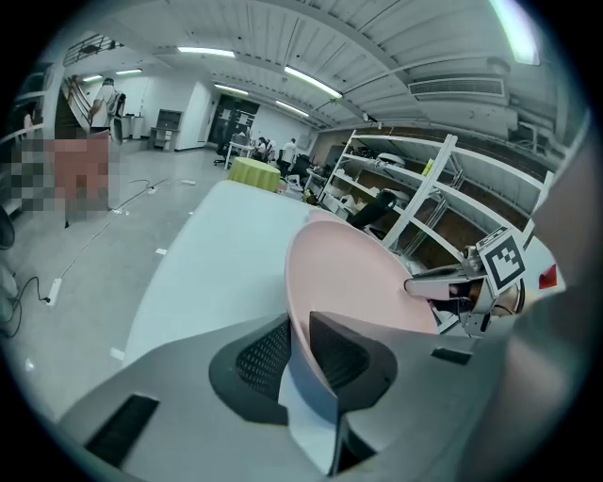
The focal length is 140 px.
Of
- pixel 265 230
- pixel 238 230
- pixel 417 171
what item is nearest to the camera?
pixel 238 230

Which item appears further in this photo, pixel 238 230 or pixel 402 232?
pixel 402 232

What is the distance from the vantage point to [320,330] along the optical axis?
3.44 inches

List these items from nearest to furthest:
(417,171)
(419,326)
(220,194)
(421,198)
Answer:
(419,326) < (220,194) < (421,198) < (417,171)

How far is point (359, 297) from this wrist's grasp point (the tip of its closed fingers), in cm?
8.4

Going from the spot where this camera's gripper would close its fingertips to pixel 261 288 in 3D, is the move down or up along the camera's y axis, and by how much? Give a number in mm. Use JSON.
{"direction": "down", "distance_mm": 28}

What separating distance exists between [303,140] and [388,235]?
6079 mm

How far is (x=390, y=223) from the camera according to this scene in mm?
2082

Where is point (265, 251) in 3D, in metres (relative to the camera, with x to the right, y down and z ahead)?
(-0.078, 0.024, 0.309)

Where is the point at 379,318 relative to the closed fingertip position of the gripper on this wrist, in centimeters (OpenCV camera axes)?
(9.0, 4.4, 4.2)

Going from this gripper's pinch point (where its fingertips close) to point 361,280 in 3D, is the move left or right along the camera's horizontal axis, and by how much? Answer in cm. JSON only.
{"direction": "right", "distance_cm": 7.3}

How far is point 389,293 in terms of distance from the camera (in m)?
0.17

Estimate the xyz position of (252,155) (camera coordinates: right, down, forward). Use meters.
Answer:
(-1.779, -3.199, 4.731)

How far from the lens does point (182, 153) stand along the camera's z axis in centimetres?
342.1

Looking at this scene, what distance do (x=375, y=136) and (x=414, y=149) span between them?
2.252 ft

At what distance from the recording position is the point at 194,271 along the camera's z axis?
0.20m

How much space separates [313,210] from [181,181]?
2.82 meters

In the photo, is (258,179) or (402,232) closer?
(258,179)

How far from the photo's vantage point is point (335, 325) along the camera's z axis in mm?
83

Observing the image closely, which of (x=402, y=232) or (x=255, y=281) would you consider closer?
(x=255, y=281)

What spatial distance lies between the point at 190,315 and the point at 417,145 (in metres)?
2.34

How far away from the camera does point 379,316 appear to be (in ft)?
0.50

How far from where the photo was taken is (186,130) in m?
3.28

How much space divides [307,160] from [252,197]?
15.534 feet

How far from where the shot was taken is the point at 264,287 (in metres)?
0.23

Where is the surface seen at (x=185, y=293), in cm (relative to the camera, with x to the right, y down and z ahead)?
(-16.3, 7.4, 16.3)

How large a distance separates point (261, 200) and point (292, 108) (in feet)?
18.60
